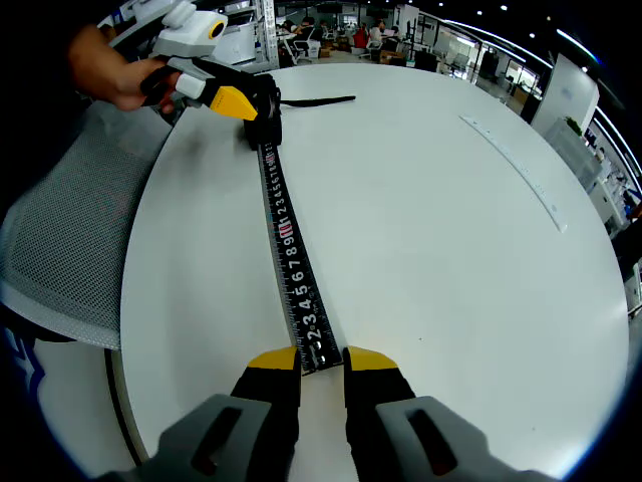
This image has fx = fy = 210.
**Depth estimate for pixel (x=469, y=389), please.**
Approx. 10.3 cm

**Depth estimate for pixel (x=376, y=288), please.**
Approx. 14.5 cm

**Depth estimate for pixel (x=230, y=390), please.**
Approx. 10.9 cm

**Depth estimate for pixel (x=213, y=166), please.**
Approx. 21.9 cm

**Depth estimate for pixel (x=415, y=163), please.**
Approx. 21.4 cm

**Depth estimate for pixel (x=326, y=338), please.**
Approx. 11.2 cm

